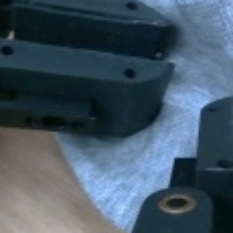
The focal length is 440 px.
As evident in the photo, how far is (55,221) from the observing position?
0.446 feet

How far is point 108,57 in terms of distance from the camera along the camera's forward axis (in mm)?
97

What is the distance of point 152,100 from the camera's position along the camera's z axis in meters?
0.098

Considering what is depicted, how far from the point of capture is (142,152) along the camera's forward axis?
0.102 m

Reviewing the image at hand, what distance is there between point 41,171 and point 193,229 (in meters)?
0.095

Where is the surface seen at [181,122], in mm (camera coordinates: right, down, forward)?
(15, 1, 99)

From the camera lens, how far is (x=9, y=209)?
5.78 inches

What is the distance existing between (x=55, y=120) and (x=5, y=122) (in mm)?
11

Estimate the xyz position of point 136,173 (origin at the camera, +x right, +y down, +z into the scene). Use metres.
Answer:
(0.005, 0.013, 0.101)

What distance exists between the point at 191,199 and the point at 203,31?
44 mm

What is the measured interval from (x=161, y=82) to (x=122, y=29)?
18 millimetres

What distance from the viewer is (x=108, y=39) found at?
108mm

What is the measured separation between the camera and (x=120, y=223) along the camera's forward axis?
10.0cm

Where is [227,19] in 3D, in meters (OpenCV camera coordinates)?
(0.023, -0.020, 0.088)

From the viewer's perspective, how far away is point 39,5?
11.7cm

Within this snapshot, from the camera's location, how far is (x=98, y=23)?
0.108 meters

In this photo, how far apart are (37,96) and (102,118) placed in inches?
0.65

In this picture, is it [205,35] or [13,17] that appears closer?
[205,35]
